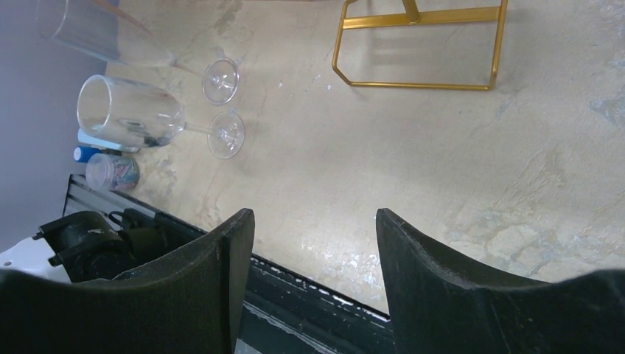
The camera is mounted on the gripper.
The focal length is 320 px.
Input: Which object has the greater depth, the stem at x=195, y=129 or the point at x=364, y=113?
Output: stem at x=195, y=129
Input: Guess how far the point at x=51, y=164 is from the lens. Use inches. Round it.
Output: 24
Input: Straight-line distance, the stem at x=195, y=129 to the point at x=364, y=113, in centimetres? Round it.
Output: 27
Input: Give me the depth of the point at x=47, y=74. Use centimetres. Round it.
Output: 56
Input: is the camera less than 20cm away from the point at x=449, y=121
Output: No
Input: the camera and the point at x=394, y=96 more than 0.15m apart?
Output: Yes
